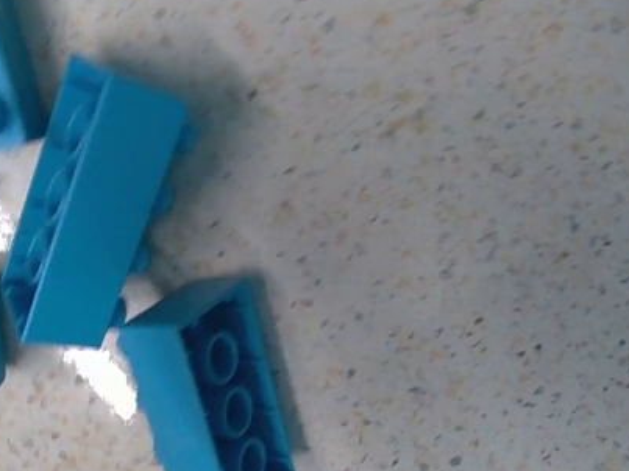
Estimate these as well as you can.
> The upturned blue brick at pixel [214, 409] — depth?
5.9 in
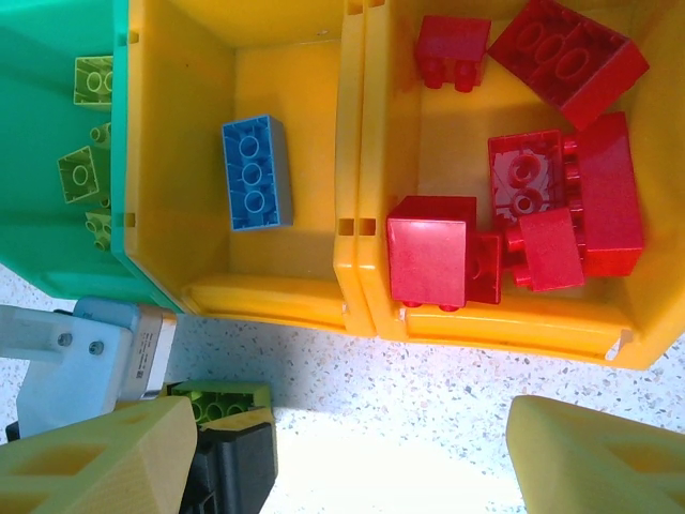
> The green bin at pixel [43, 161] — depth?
10.9 in
